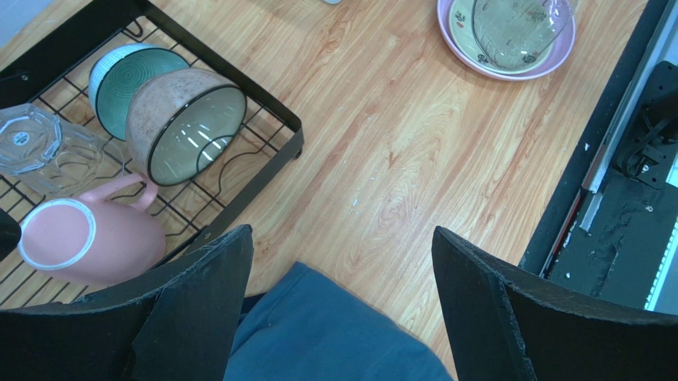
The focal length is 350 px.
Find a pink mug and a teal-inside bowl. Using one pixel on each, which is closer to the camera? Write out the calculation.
Pink mug: pixel (87, 238), depth ~ 27.2 cm
Teal-inside bowl: pixel (131, 75), depth ~ 33.3 cm
Comparison: 27.2 < 33.3
Answer: pink mug
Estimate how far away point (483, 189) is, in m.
0.444
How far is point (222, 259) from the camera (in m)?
0.110
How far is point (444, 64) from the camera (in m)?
0.484
